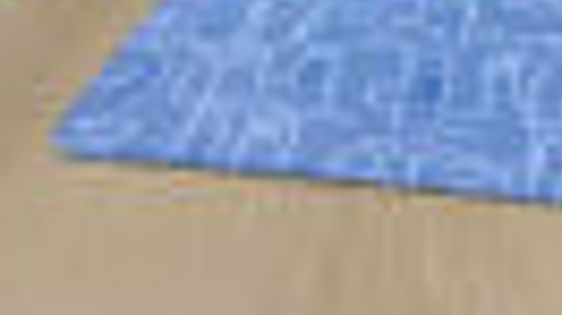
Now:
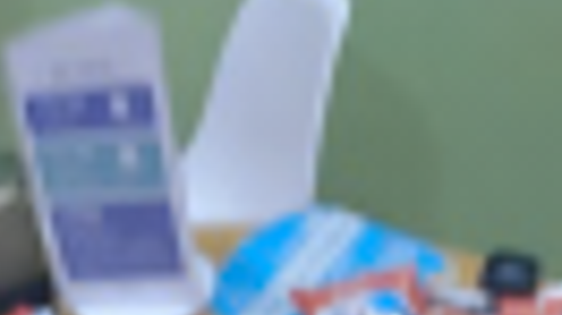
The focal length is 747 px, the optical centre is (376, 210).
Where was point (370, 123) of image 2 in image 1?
out of view
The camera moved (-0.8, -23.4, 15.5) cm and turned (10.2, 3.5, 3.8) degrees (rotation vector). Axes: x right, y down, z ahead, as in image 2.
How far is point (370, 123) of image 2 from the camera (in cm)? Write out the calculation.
Match in image 1: out of view, so can't triangulate
Estimated depth ≈ 129.3 cm
